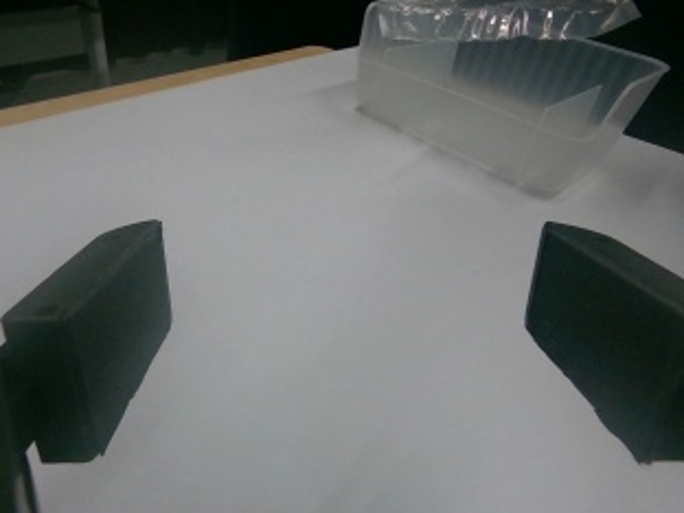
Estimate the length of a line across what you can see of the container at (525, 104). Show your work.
Real span ≈ 22.5 cm
Opposite edges: (358, 76), (622, 128)
Apparent span = √((622 − 358)² + (128 − 76)²) = 269 px
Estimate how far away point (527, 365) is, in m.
0.237
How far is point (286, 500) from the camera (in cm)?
17.0
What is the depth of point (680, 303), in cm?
6.0
